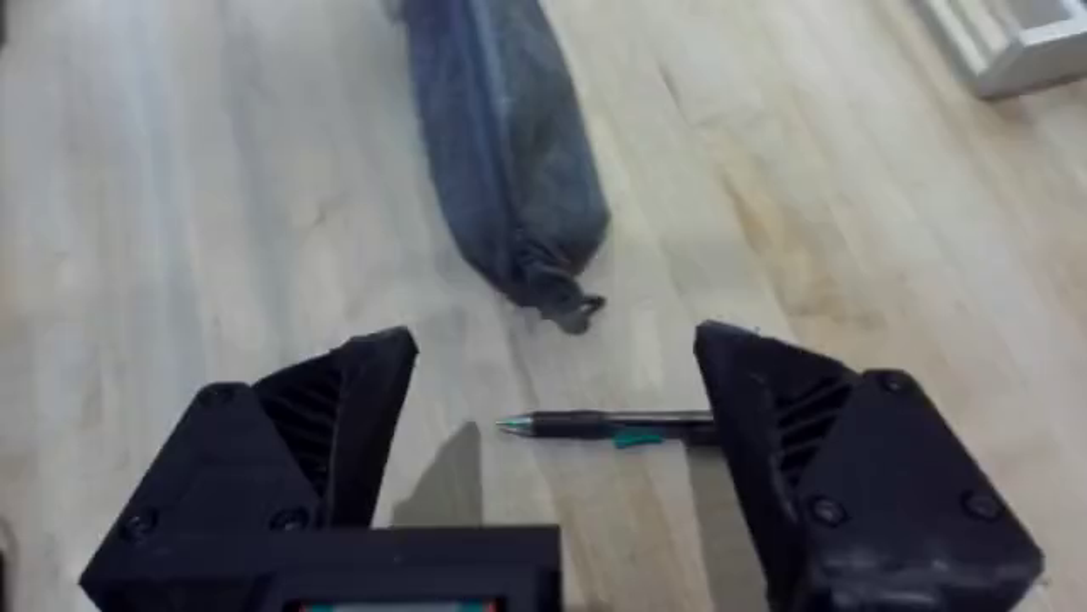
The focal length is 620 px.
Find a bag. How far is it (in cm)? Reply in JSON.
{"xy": [500, 113], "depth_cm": 25.4}
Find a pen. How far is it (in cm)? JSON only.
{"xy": [580, 424], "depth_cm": 28.6}
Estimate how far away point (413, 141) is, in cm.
35.2
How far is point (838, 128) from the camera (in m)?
0.347
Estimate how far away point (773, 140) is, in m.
0.345
